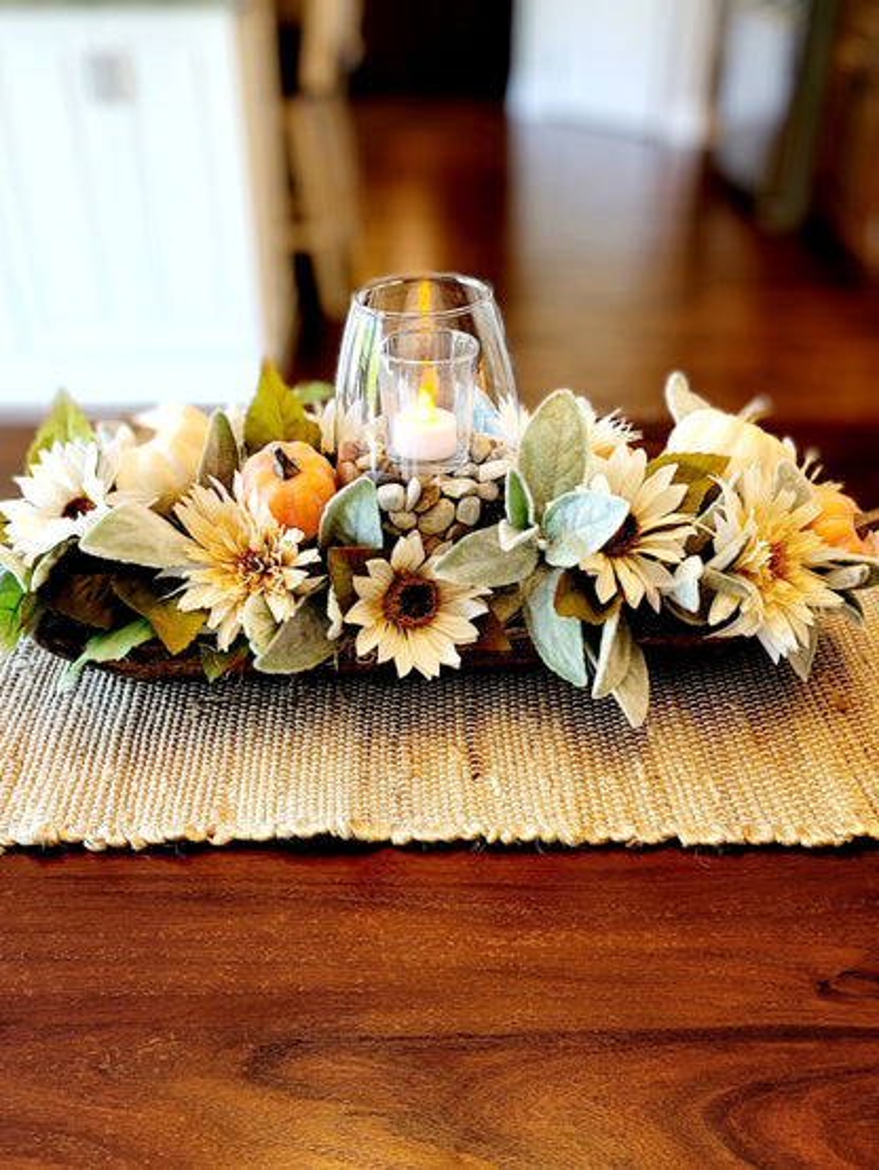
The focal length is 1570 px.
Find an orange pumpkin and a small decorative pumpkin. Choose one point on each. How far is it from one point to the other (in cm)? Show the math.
Orange pumpkin: pixel (290, 484), depth ≈ 90.8 cm
Small decorative pumpkin: pixel (727, 438), depth ≈ 95.9 cm
Difference across the image ≈ 26.4 cm
Depth difference = 95.9 − 90.8 = 5.1 cm
Straight-line distance = √(difference across the image² + depth difference²) = √(26.4² + 5.1²) = 26.9 cm
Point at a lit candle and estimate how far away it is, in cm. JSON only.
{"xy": [423, 431], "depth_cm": 92.9}
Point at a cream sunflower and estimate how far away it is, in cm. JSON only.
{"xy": [768, 564], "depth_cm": 90.5}
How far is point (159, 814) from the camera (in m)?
0.89
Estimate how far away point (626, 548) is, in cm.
89.1
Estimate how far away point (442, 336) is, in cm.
94.8
